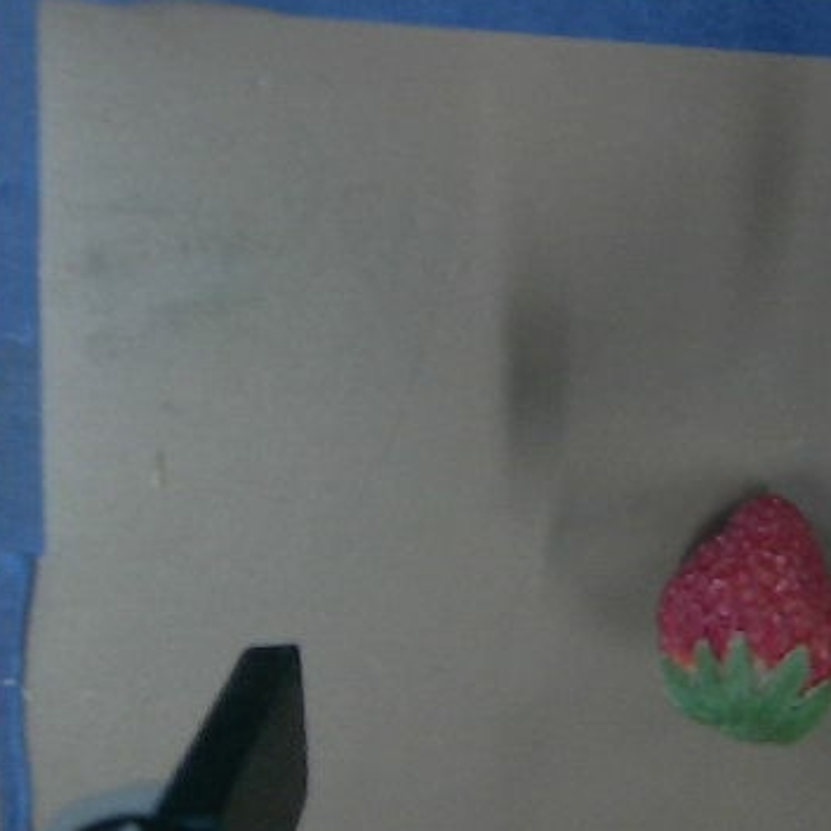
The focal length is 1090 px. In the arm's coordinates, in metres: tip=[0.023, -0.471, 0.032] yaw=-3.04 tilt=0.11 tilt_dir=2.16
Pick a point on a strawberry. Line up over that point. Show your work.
Strawberry: at (754, 639)
Spot straight below the gripper: (592, 548)
Offset right in the image ≈ 0.024 m
Offset up in the image ≈ -0.004 m
Image right, in the arm's axes = (cos(yaw), sin(yaw)) = (cos(-3.04), sin(-3.04)) = (-0.995, -0.101)
Image up, in the arm's axes = (-sin(yaw), cos(yaw)) = (0.101, -0.995)
Move = offset right × image right + offset up × image up = 0.024 × (-0.995, -0.101) + (-0.004) × (0.101, -0.995) = (-0.024, 0.002) m
New position = tip + move = (0.023, -0.471) + (-0.024, 0.002) = (-0.001, -0.469) m
Distance to move = √((-0.024)² + 0.002²) = 0.024 m
Lined up before moving (within 0.02 m)? 0.024 ≥ 0.02, so no
